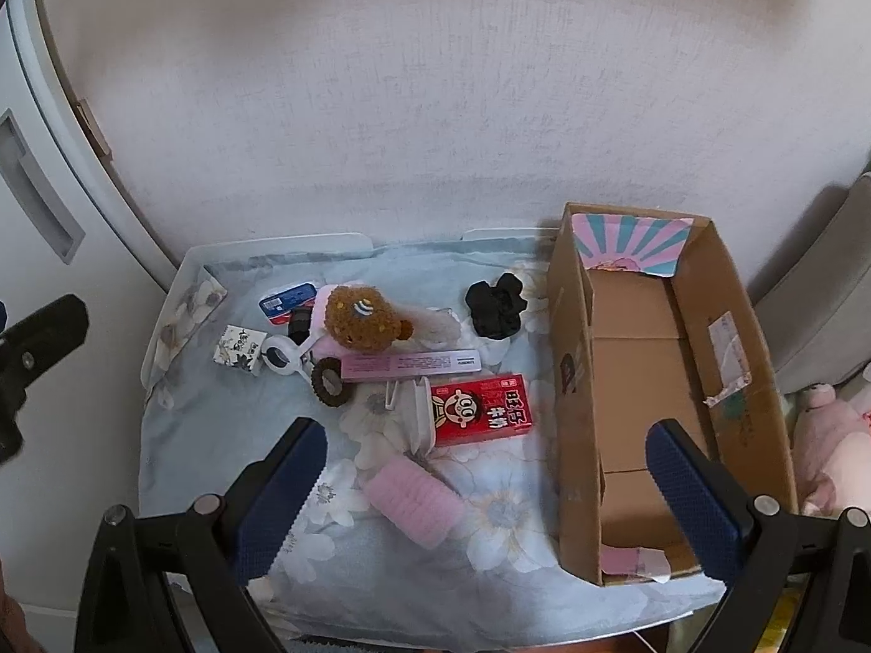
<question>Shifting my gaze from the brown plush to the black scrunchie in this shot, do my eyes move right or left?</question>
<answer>Right.</answer>
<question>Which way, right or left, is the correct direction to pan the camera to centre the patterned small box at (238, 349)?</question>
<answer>Left.</answer>
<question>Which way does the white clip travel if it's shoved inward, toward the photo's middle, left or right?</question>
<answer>Right.</answer>
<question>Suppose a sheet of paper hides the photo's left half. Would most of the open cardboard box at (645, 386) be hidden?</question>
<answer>No.</answer>
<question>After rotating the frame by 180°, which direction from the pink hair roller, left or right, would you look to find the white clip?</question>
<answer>Right.</answer>
